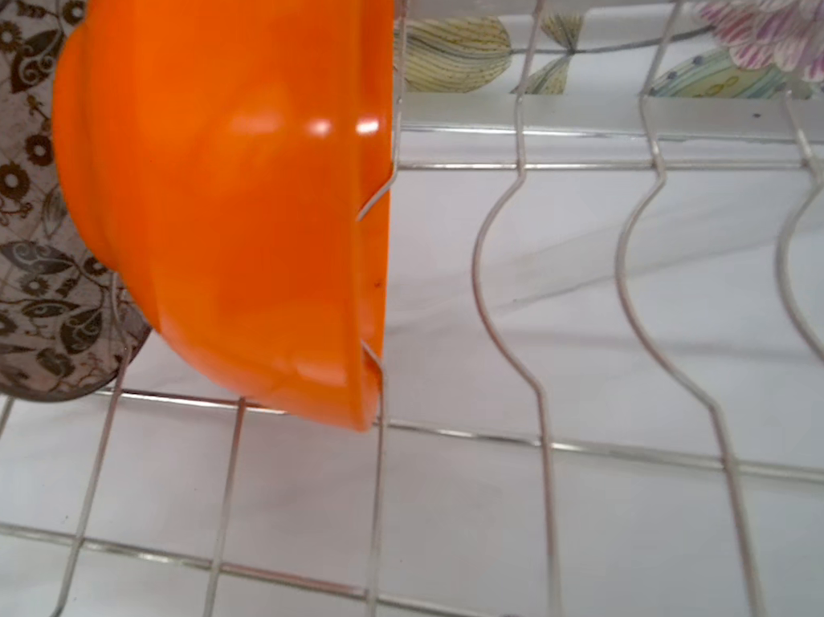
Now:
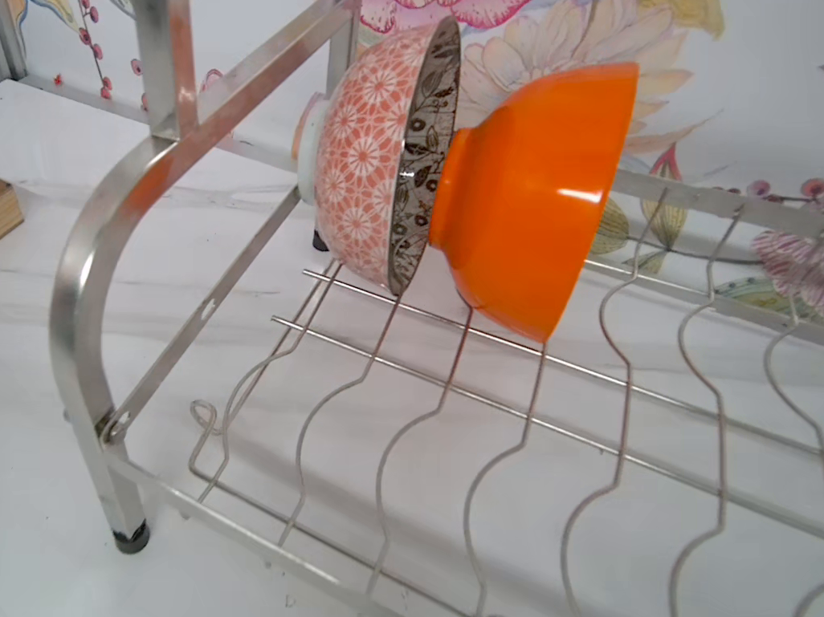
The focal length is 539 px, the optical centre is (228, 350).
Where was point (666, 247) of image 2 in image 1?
[568, 49]
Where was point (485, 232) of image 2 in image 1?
[159, 294]
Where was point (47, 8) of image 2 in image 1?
out of view
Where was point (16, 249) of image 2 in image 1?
out of view
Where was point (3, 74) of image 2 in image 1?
out of view
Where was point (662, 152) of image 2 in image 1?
out of view
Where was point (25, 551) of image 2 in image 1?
out of view
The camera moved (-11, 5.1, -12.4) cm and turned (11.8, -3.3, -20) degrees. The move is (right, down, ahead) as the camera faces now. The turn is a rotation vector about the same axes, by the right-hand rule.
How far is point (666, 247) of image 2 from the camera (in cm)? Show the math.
Same point in image 1: (568, 49)
Lens distortion: small, but non-square pixels can throw off triangulation
Estimated depth ≈ 37.1 cm
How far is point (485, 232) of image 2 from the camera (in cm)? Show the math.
Same point in image 1: (159, 294)
Lens distortion: small
With the camera's turn undone = (159, 294) rotated by (-11.8, 3.3, 20) degrees = (194, 388)
Parallax in x = 194 - 485 = -291 px
Pixels from centre = 194 - 228 = -34 px
Depth = (focal length * move right - pixels from centre * move ahead) / parallax = (539 * (-11) - (-34) * (-12.4)) / (-291) = (-5929 - 421.6) / (-291) = -6350.6 / (-291) = 21.8 cm
